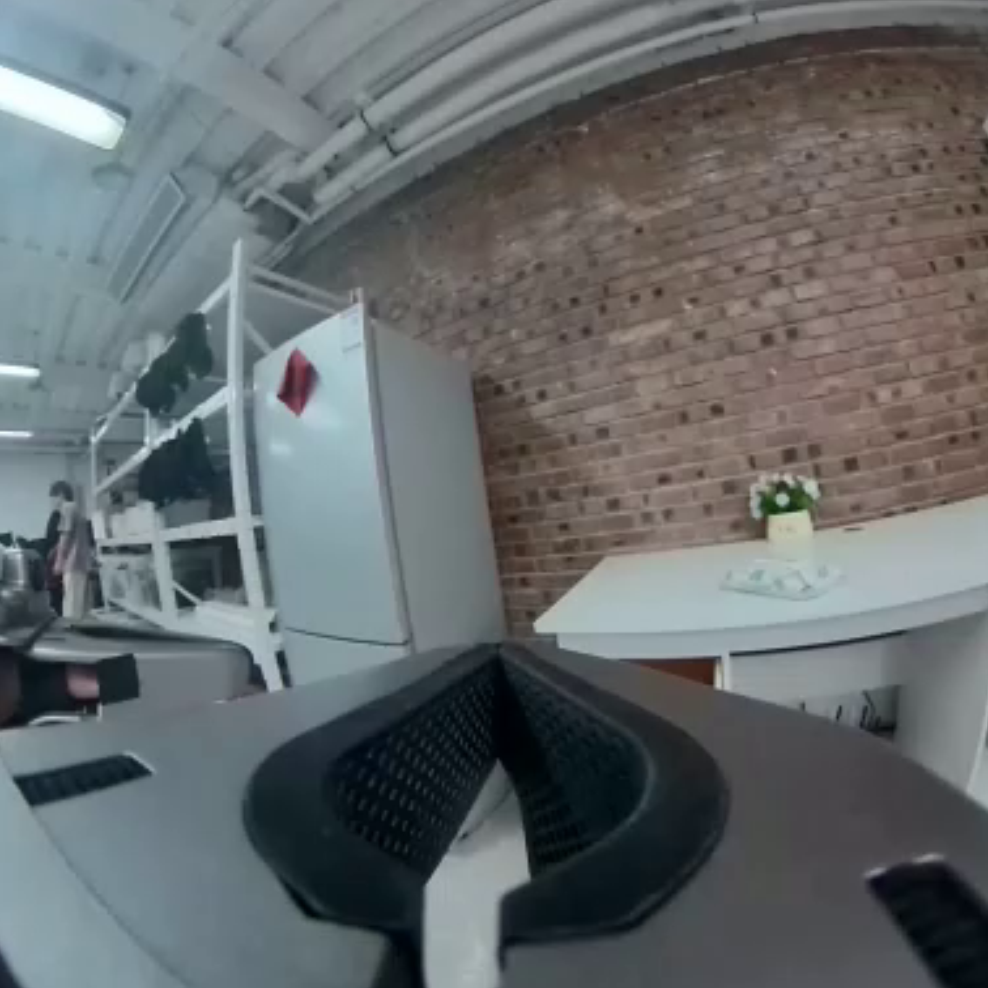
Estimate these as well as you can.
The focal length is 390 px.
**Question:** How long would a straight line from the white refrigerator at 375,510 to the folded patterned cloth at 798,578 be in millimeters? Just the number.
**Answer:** 860

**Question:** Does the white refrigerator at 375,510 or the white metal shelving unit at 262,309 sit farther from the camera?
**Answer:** white metal shelving unit

